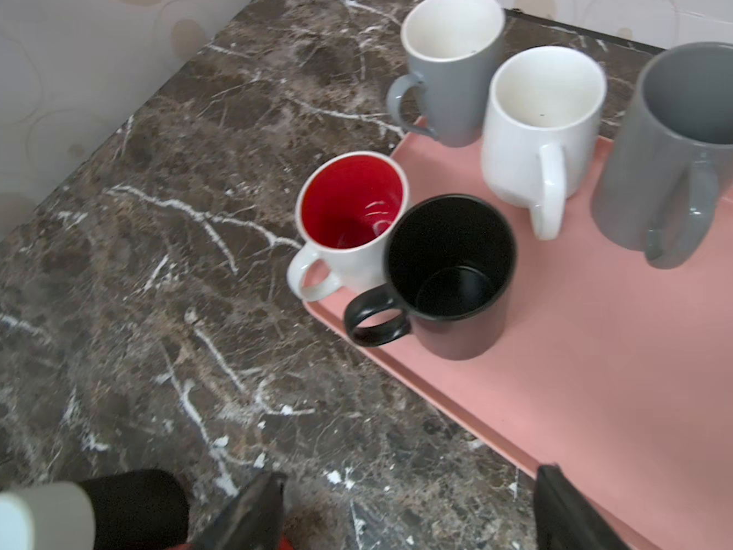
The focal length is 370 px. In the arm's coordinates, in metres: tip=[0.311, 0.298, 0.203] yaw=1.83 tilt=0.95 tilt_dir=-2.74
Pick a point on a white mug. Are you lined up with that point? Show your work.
White mug: at (548, 86)
Spot straight below the gripper: (452, 480)
Error right in the image ≈ 0.097 m
Error up in the image ≈ 0.263 m
Image right, in the arm's axes = (cos(yaw), sin(yaw)) = (cos(1.83), sin(1.83)) = (-0.256, 0.967)
Image up, in the arm's axes = (-sin(yaw), cos(yaw)) = (-0.967, -0.256)
Move = error right * image right + error up * image up = 0.097 * (-0.256, 0.967) + 0.263 * (-0.967, -0.256) = (-0.279, 0.026) m
Goal = tip + move = (0.311, 0.298) + (-0.279, 0.026) = (0.032, 0.324) m
Length of the move = sqrt((-0.279)^2 + 0.026^2) = 0.280 m
Lined up (within 0.02 m)? 0.280 >= 0.02, so no
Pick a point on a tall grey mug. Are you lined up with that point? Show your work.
Tall grey mug: at (716, 99)
Spot straight below the gripper: (452, 480)
Error right in the image ≈ 0.188 m
Error up in the image ≈ 0.205 m
Image right, in the arm's axes = (cos(yaw), sin(yaw)) = (cos(1.83), sin(1.83)) = (-0.256, 0.967)
Image up, in the arm's axes = (-sin(yaw), cos(yaw)) = (-0.967, -0.256)
Move = error right * image right + error up * image up = 0.188 * (-0.256, 0.967) + 0.205 * (-0.967, -0.256) = (-0.246, 0.129) m
Goal = tip + move = (0.311, 0.298) + (-0.246, 0.129) = (0.065, 0.427) m
Length of the move = sqrt((-0.246)^2 + 0.129^2) = 0.278 m
Lined up (within 0.02 m)? 0.278 >= 0.02, so no
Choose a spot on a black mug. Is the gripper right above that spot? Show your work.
Black mug: at (449, 262)
Spot straight below the gripper: (452, 480)
Error right in the image ≈ 0.007 m
Error up in the image ≈ 0.149 m
Image right, in the arm's axes = (cos(yaw), sin(yaw)) = (cos(1.83), sin(1.83)) = (-0.256, 0.967)
Image up, in the arm's axes = (-sin(yaw), cos(yaw)) = (-0.967, -0.256)
Move = error right * image right + error up * image up = 0.007 * (-0.256, 0.967) + 0.149 * (-0.967, -0.256) = (-0.146, -0.031) m
Goal = tip + move = (0.311, 0.298) + (-0.146, -0.031) = (0.165, 0.267) m
Length of the move = sqrt((-0.146)^2 + (-0.031)^2) = 0.149 m
Lined up (within 0.02 m)? 0.149 >= 0.02, so no
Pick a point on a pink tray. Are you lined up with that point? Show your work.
Pink tray: at (683, 381)
Spot straight below the gripper: (452, 480)
Error right in the image ≈ 0.164 m
Error up in the image ≈ 0.057 m
Image right, in the arm's axes = (cos(yaw), sin(yaw)) = (cos(1.83), sin(1.83)) = (-0.256, 0.967)
Image up, in the arm's axes = (-sin(yaw), cos(yaw)) = (-0.967, -0.256)
Move = error right * image right + error up * image up = 0.164 * (-0.256, 0.967) + 0.057 * (-0.967, -0.256) = (-0.097, 0.144) m
Goal = tip + move = (0.311, 0.298) + (-0.097, 0.144) = (0.214, 0.442) m
Length of the move = sqrt((-0.097)^2 + 0.144^2) = 0.174 m
Lined up (within 0.02 m)? 0.174 >= 0.02, so no
